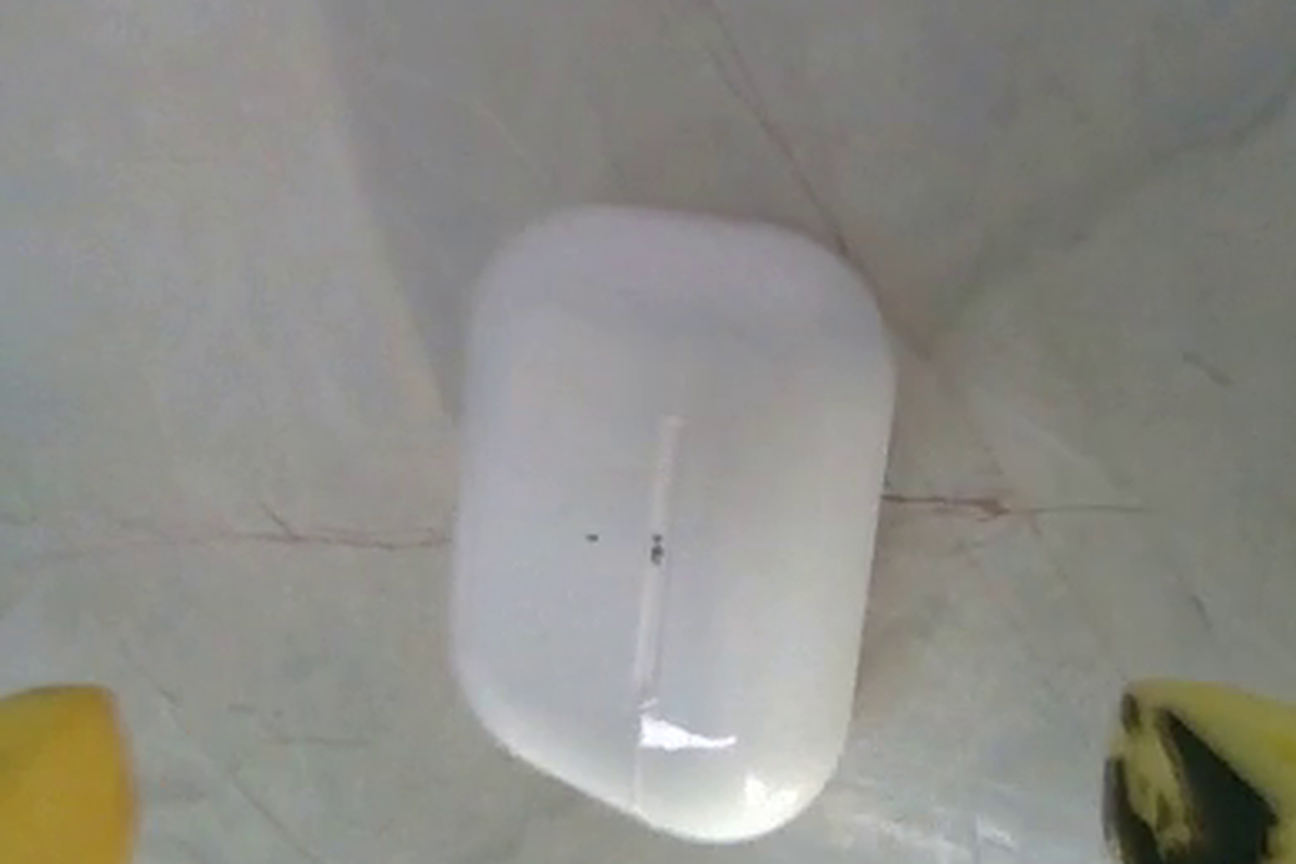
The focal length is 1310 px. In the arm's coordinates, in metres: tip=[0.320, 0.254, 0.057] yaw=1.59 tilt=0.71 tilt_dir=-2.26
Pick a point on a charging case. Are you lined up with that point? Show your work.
Charging case: pixel (682, 373)
Spot straight below the gripper: (819, 626)
Gap right in the image ≈ -0.013 m
Gap up in the image ≈ 0.023 m
Image right, in the arm's axes = (cos(yaw), sin(yaw)) = (cos(1.59), sin(1.59)) = (-0.019, 1.000)
Image up, in the arm's axes = (-sin(yaw), cos(yaw)) = (-1.000, -0.019)
Move = gap right × image right + gap up × image up = -0.013 × (-0.019, 1.000) + 0.023 × (-1.000, -0.019) = (-0.023, -0.013) m
Goal = tip + move = (0.320, 0.254) + (-0.023, -0.013) = (0.297, 0.241) m
Distance to move = √((-0.023)² + (-0.013)²) = 0.026 m
Lined up (within 0.02 m)? 0.026 ≥ 0.02, so no
